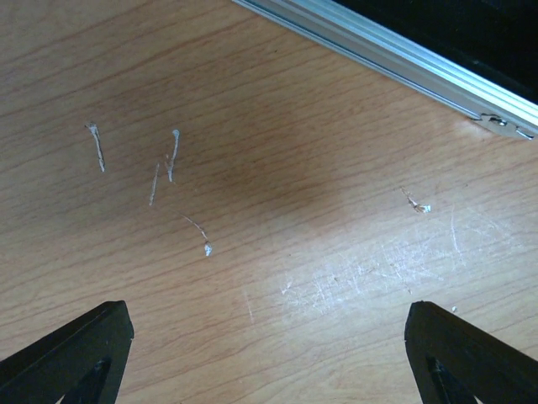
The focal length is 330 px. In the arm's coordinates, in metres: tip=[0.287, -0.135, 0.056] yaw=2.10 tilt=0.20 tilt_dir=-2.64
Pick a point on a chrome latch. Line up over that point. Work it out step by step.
Chrome latch: at (490, 121)
Going straight down, the gripper lands at: (267, 260)
Error right in the image ≈ 0.077 m
Error up in the image ≈ 0.057 m
Image right, in the arm's axes = (cos(yaw), sin(yaw)) = (cos(2.10), sin(2.10)) = (-0.505, 0.863)
Image up, in the arm's axes = (-sin(yaw), cos(yaw)) = (-0.863, -0.505)
Move = error right * image right + error up * image up = 0.077 * (-0.505, 0.863) + 0.057 * (-0.863, -0.505) = (-0.088, 0.038) m
Goal = tip + move = (0.287, -0.135) + (-0.088, 0.038) = (0.199, -0.097) m
Distance to move = sqrt((-0.088)^2 + 0.038^2) = 0.096 m
Lined up before moving (within 0.02 m)? 0.096 >= 0.02, so no
